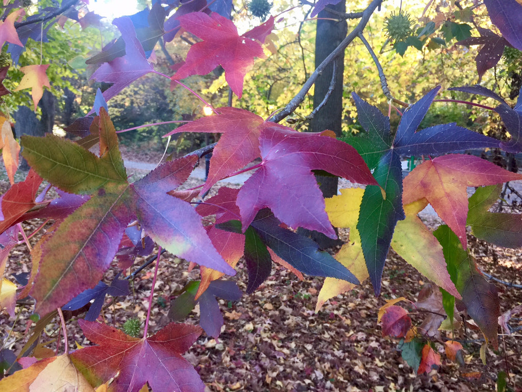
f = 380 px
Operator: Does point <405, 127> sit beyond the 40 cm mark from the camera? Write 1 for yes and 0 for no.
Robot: 0
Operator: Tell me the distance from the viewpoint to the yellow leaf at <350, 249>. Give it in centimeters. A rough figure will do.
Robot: 30 cm.
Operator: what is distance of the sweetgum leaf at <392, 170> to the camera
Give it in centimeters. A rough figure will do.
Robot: 25 cm.
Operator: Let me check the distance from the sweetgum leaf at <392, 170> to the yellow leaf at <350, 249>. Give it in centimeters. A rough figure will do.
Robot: 8 cm.
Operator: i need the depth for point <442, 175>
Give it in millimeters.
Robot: 270 mm.
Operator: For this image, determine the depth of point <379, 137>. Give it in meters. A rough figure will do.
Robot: 0.27 m.
